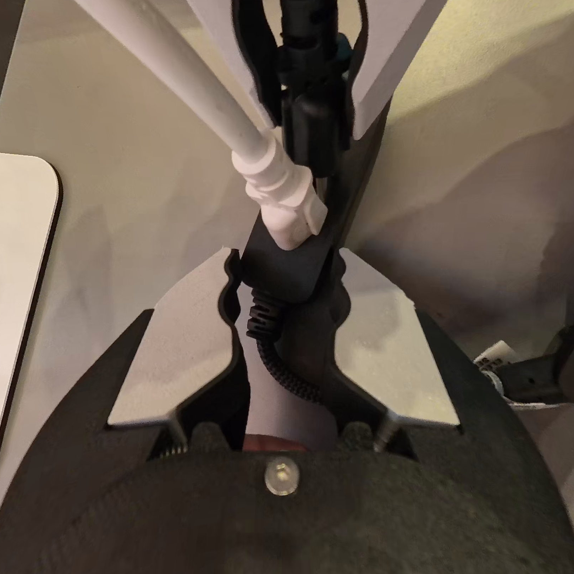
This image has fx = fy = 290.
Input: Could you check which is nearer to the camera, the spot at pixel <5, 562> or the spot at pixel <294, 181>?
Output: the spot at pixel <5, 562>
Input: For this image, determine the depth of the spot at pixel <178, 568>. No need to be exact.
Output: about 4 centimeters
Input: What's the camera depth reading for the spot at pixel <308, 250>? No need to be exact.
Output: about 13 centimeters
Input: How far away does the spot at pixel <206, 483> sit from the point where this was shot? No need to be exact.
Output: about 5 centimeters
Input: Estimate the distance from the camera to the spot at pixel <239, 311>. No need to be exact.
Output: about 11 centimeters
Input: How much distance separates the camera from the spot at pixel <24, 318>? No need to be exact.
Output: about 19 centimeters
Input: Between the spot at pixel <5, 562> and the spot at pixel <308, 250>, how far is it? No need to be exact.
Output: about 11 centimeters
